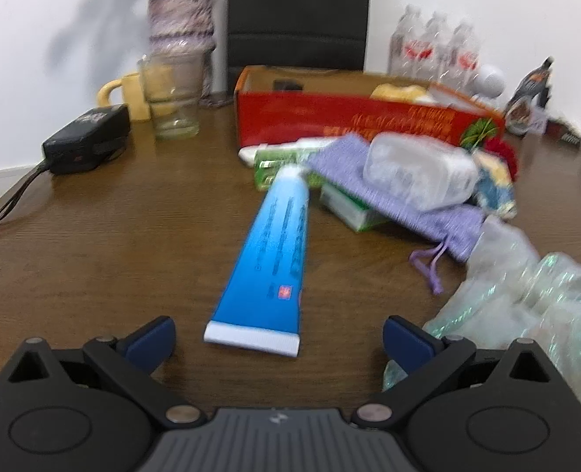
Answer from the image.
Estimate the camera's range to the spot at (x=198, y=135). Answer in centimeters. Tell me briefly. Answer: The camera sees the spot at (x=198, y=135) at a depth of 40.7cm.
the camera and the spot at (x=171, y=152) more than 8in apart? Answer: Yes
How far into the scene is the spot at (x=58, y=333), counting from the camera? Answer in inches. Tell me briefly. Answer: The depth of the spot at (x=58, y=333) is 5.7in.
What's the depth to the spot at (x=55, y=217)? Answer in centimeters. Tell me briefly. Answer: From the viewpoint of this photo, the spot at (x=55, y=217) is 24.2cm away.
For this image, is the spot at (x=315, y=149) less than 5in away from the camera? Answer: No
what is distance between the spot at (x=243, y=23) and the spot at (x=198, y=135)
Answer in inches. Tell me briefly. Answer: Taking depth into account, the spot at (x=243, y=23) and the spot at (x=198, y=135) are 10.1in apart.
